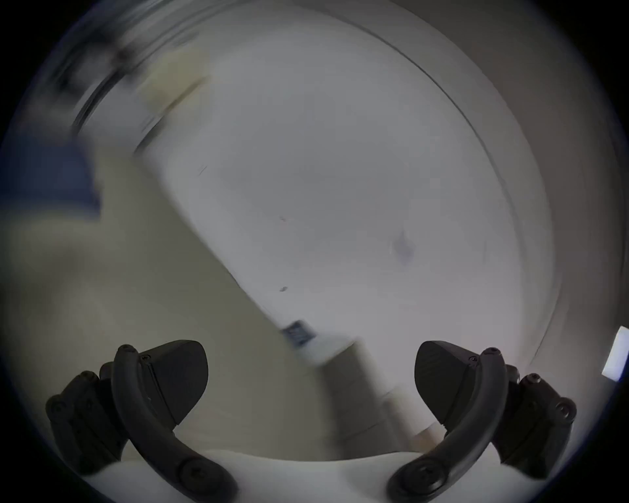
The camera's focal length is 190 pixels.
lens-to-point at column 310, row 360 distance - 115.6 centimeters.
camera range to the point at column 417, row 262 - 128.0 centimeters.
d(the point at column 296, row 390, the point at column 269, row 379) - 19.2 centimeters.
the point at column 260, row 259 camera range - 111.4 centimeters.
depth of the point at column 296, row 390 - 72.1 centimeters.
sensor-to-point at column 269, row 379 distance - 63.0 centimeters.
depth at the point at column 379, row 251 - 123.2 centimeters.
